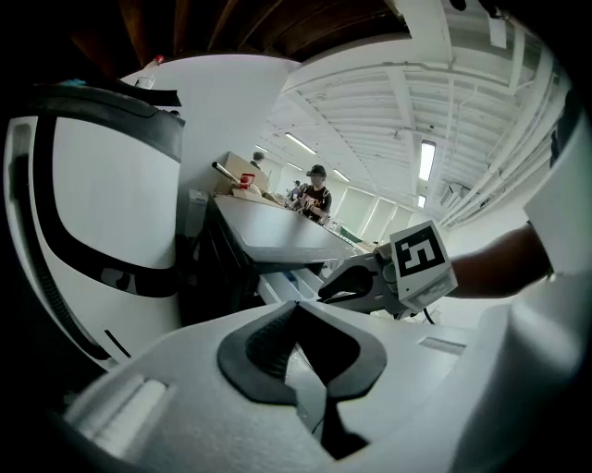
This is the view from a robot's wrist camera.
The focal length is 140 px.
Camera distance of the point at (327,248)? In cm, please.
49.1 centimeters
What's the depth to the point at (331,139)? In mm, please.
3124 millimeters
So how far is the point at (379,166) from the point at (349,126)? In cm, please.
173.4 centimeters
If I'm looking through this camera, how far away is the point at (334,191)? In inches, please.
238.2 inches
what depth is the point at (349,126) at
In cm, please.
231.1 centimeters
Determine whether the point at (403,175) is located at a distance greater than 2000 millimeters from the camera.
Yes
